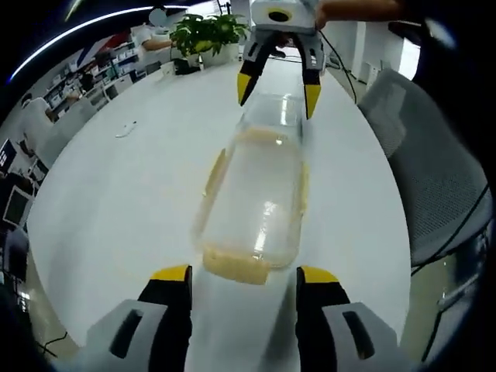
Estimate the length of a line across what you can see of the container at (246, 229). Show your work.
Real span: about 12.2 cm
Opposite edges: (208, 179), (305, 195)
Span in pixels = sqrt((305 - 208)^2 + (195 - 179)^2) = 98 px
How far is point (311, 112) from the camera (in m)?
0.18
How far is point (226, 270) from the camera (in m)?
0.14
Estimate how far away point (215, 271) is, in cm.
14.3
